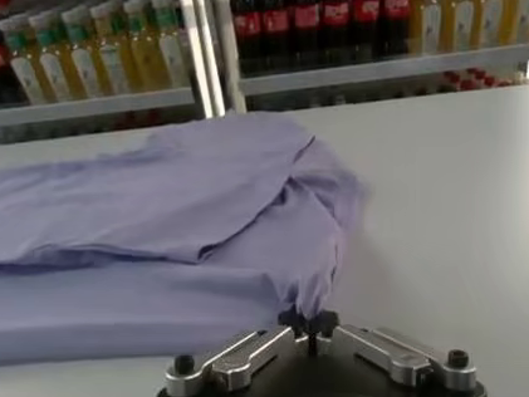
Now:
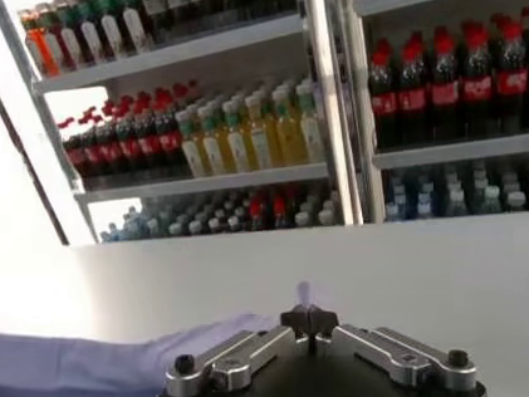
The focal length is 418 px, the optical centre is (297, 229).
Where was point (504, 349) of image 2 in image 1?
[380, 189]
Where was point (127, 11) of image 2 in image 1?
out of view
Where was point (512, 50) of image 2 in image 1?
out of view
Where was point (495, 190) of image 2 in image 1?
hidden
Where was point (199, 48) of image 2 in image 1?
out of view
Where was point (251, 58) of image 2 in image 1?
out of view
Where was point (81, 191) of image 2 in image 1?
out of view
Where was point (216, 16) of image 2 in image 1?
out of view
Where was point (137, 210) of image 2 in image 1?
out of view
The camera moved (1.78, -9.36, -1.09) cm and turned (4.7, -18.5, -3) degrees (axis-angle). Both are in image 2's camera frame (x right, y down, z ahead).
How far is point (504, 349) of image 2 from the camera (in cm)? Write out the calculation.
Same point in image 1: (380, 189)
Lens distortion: small
Without the rotation = (380, 189) rotated by (-4.7, 18.5, 3) degrees = (536, 230)
Shift in y = 230 - 349 = -119 px
Pixels from centre = 230 - 229 = 1 px
Depth = (focal length × move down - pixels from centre × move ahead) / shift = (418 × (-9.36) - 1 × (-1.09)) / (-119) = (-3912.48 - (-1.09)) / (-119) = -3911.39 / (-119) = 32.9 cm
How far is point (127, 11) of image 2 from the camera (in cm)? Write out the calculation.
Same point in image 1: out of view, so can't triangulate
Estimated depth ≈ 109.3 cm
